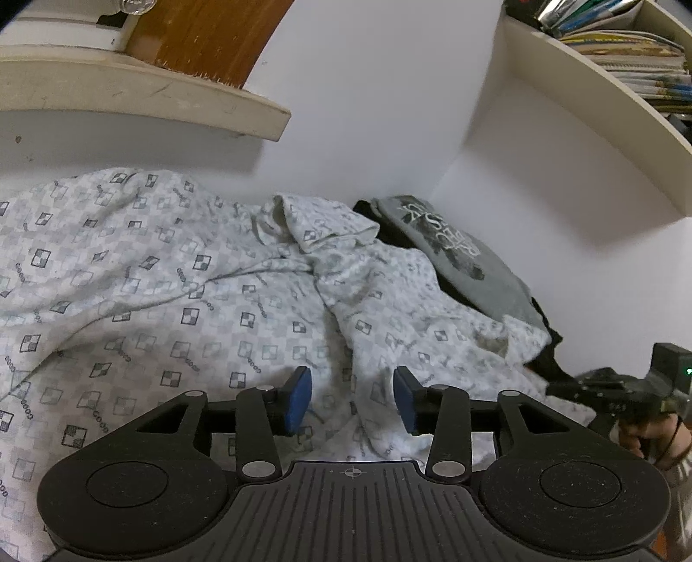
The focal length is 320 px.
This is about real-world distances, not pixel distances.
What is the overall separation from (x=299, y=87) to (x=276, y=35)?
0.065 meters

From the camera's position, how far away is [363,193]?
0.477 m

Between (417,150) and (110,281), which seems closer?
(110,281)

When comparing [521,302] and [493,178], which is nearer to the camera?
[521,302]

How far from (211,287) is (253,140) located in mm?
151

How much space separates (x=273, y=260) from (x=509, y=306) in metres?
0.343

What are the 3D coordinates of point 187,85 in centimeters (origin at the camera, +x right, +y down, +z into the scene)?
(-9.4, -11.8, 13.9)

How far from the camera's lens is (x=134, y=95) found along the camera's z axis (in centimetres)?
11.7

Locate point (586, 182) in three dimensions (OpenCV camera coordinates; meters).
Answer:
(0.508, -0.238, 0.534)

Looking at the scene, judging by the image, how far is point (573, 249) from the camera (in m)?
0.582

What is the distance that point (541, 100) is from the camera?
1.760 feet

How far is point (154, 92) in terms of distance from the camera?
125mm

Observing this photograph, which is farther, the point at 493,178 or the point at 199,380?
the point at 493,178

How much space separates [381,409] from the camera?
0.155 metres

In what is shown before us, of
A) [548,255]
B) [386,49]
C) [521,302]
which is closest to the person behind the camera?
[386,49]

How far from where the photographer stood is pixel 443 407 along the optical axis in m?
0.086

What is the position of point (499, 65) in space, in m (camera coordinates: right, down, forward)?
(0.299, -0.458, 0.482)

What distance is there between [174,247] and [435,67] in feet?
1.357

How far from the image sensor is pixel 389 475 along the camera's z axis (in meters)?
0.059

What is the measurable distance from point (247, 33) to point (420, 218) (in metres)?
0.408

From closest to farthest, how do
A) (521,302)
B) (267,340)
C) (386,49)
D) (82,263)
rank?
(82,263)
(267,340)
(386,49)
(521,302)

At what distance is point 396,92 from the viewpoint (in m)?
0.349

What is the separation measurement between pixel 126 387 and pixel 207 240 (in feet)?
0.380
